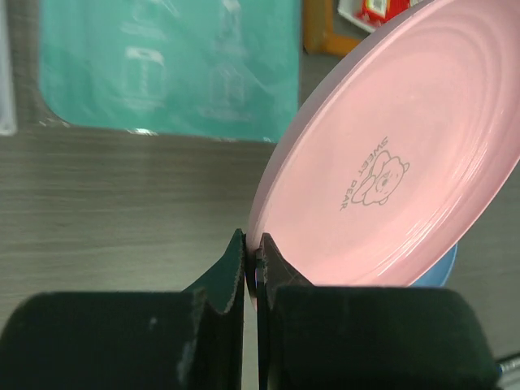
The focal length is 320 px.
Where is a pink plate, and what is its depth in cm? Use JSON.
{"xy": [398, 152], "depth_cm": 17.4}
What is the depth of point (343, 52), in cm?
36.4
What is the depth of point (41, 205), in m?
0.27
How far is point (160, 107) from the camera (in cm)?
30.6
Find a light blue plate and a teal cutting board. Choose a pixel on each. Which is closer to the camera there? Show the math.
Light blue plate: pixel (435, 278), depth ~ 40.6 cm
Teal cutting board: pixel (206, 68), depth ~ 32.3 cm
Compare the depths: 32.3 < 40.6
Answer: teal cutting board
